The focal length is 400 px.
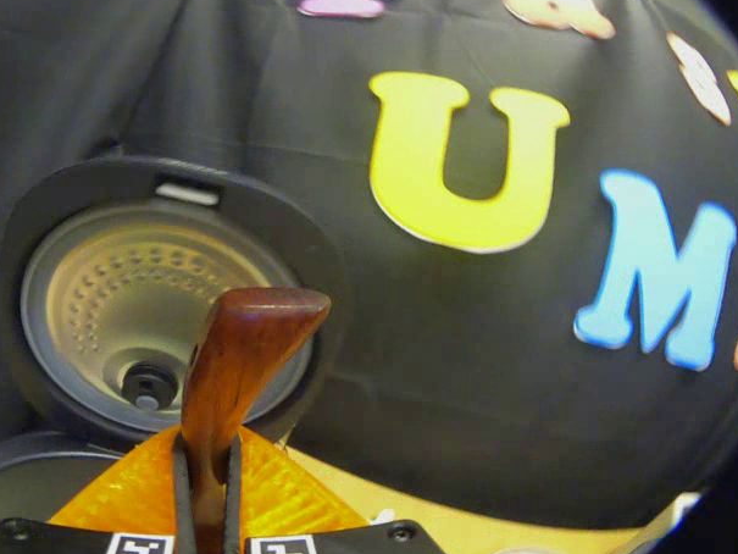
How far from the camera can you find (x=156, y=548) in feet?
0.178

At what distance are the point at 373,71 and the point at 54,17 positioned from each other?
84.6cm

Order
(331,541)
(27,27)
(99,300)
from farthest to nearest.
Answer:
(27,27) → (99,300) → (331,541)

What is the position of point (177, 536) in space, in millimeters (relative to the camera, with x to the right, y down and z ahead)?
(-35, 70, 65)

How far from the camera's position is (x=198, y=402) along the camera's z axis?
0.321 feet

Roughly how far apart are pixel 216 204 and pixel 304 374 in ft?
0.447

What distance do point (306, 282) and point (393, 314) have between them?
421mm

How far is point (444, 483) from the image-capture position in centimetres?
58.9

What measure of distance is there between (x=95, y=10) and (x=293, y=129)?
0.778 m

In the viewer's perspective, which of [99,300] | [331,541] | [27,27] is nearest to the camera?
[331,541]

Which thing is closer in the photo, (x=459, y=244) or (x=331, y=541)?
(x=331, y=541)

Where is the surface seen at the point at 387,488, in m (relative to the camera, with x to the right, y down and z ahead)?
(0.073, 0.415, 0.608)

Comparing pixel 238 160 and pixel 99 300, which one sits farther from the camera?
pixel 238 160

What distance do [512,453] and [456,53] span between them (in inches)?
30.50

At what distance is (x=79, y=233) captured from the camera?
163 millimetres

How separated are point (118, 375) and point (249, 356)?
0.612ft

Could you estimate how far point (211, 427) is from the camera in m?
0.102

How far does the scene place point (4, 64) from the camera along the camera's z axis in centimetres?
47.2

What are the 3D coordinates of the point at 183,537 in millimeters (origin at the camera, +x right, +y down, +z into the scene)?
(-34, 70, 65)

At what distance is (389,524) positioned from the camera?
7.7 centimetres

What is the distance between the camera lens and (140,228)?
17.8 cm

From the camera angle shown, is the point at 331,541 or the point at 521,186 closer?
the point at 331,541

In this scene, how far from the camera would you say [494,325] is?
1.965 ft
